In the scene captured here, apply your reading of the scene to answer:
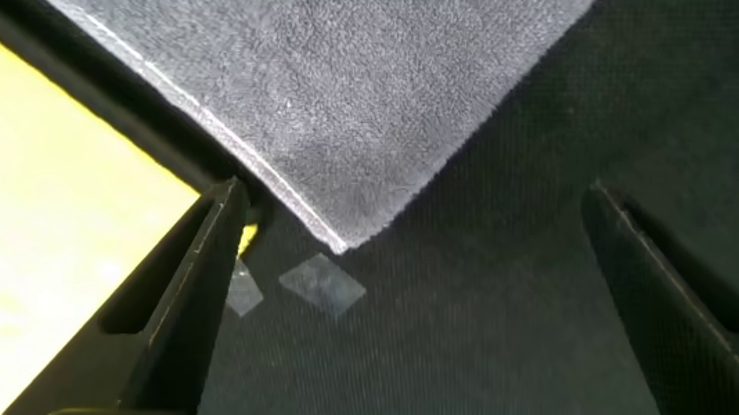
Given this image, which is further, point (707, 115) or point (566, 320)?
point (566, 320)

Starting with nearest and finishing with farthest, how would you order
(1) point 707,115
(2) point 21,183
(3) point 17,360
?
1. (1) point 707,115
2. (2) point 21,183
3. (3) point 17,360

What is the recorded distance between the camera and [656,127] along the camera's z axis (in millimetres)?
138

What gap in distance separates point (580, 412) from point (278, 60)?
7.02 inches

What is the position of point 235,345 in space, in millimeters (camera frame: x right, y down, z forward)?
(-55, 57, 184)

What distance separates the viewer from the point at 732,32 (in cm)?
12.6

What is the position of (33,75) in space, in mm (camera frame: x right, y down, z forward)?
(-108, -42, 144)

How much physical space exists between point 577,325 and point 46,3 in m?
0.210

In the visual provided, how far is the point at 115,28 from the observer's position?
0.137 m

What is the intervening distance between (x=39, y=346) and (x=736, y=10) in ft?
0.898

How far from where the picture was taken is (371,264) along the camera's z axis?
0.164 m

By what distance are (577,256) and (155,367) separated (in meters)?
0.137

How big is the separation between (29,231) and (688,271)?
0.204m

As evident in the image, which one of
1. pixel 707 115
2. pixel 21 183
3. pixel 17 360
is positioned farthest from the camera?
pixel 17 360

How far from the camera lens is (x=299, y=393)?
19.0cm

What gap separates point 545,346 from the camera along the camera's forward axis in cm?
17.1

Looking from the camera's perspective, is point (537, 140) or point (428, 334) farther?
point (428, 334)

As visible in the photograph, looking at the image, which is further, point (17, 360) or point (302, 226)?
point (17, 360)

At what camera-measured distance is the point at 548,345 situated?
171 mm

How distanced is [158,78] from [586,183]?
14.2cm

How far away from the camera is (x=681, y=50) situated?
0.129 metres

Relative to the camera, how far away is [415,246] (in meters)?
0.160

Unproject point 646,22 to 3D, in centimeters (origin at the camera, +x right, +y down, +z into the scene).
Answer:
(8.0, -5.3, 12.7)
